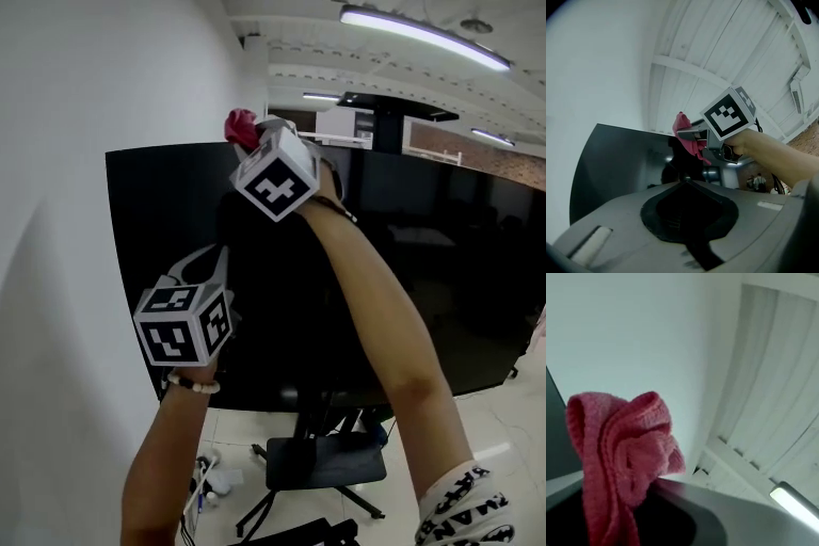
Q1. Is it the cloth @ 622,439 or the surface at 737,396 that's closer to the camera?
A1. the cloth @ 622,439

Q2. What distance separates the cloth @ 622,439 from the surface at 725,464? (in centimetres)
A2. 198.8 centimetres

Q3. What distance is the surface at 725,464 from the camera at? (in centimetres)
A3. 191.0 centimetres

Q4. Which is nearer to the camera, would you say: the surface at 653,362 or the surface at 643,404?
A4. the surface at 643,404

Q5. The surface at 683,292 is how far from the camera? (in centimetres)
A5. 53.4 centimetres

